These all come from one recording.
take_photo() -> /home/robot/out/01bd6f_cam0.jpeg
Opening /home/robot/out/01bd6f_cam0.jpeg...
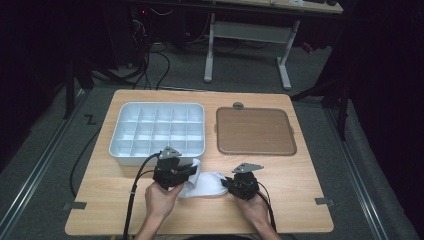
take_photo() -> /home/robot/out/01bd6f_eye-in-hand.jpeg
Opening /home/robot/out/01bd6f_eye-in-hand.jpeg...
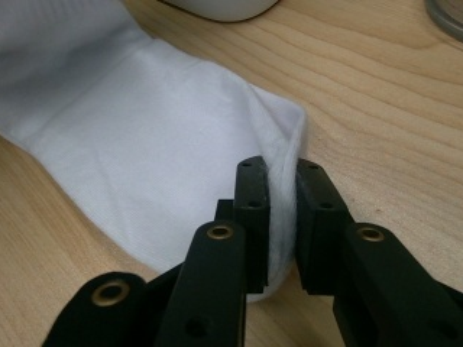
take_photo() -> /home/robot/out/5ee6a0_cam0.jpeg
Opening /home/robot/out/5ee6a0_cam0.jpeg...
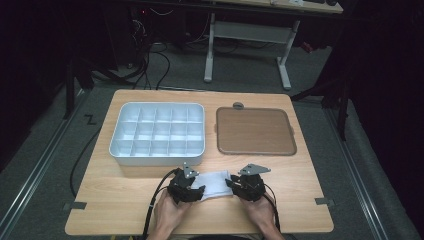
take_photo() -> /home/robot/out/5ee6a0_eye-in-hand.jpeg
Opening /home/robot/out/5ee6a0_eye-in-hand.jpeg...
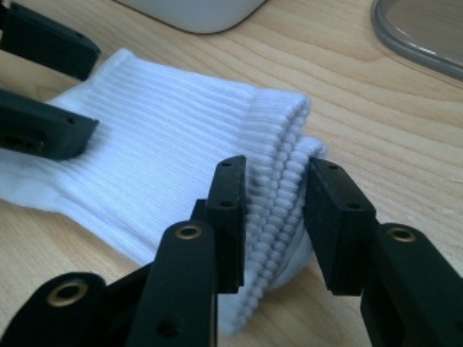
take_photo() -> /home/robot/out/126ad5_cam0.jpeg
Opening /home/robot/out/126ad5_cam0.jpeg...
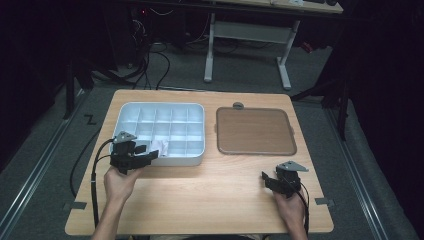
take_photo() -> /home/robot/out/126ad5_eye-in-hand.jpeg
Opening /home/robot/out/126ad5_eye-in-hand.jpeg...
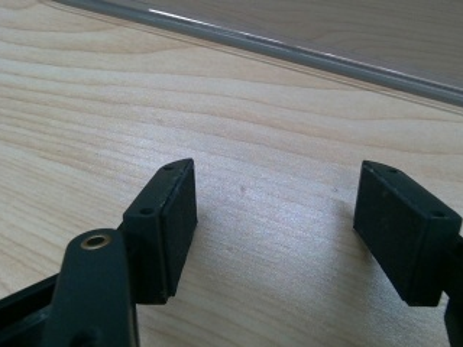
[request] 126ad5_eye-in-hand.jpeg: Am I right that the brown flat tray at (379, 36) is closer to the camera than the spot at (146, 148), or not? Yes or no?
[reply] no
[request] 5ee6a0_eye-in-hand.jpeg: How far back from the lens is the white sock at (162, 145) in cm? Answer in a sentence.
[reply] The white sock at (162, 145) sits about 13.7 centimeters away.
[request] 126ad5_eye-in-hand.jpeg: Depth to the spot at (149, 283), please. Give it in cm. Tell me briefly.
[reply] About 7.1 centimeters.
